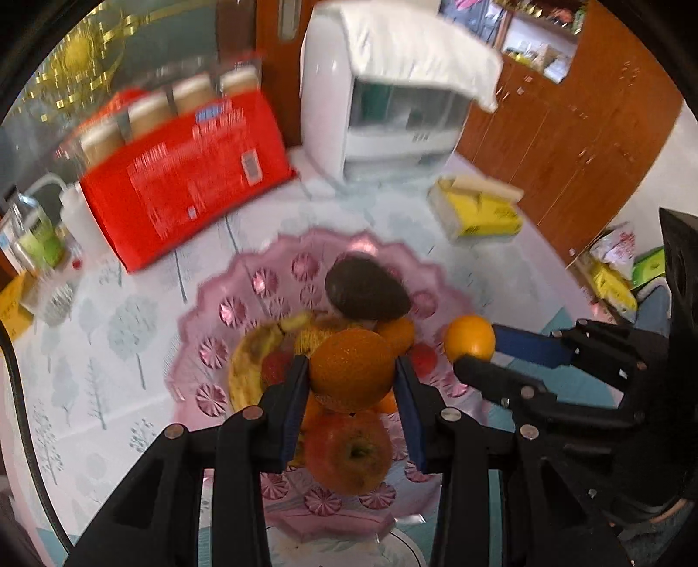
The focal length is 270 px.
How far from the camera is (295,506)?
15.0 centimetres

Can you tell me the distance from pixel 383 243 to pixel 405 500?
0.234 m

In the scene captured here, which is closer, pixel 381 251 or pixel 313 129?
pixel 381 251

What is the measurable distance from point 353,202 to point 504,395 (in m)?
0.346

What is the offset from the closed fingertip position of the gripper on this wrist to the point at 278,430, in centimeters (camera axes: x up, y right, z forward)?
(-0.6, -2.1, -5.8)

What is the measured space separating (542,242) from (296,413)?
533mm

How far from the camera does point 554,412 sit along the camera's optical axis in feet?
0.258

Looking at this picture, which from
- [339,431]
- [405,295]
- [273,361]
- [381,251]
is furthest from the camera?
[381,251]

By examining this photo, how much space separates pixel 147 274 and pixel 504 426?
488 millimetres

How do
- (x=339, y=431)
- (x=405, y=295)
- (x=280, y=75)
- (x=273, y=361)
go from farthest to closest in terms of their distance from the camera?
(x=280, y=75) → (x=405, y=295) → (x=273, y=361) → (x=339, y=431)

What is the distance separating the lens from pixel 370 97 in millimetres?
261

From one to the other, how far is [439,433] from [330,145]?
366mm

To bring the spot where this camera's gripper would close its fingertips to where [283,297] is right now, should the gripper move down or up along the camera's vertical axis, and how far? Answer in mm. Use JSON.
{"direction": "up", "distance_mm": 33}

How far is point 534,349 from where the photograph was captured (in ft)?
0.423

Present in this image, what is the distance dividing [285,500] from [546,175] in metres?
1.886

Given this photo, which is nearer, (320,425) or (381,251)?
(320,425)

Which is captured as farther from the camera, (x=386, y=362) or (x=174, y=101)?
(x=174, y=101)

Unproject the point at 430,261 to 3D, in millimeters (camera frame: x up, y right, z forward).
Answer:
(46, 112, 349)

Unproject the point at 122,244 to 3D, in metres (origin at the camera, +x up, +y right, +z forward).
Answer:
(0.063, -0.280, 0.242)

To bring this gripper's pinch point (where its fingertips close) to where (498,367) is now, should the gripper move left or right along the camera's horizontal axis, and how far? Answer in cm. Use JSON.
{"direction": "right", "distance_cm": 7.8}

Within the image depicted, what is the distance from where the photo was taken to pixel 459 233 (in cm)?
34.7

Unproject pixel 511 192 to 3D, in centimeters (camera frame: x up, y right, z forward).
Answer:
(16.0, 25.4, 33.9)

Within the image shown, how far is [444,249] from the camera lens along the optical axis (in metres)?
0.363

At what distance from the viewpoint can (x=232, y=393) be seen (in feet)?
0.632

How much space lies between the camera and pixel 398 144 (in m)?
0.330

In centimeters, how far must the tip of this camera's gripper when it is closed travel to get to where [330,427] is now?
6.2

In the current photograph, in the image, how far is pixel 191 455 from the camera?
6.1cm
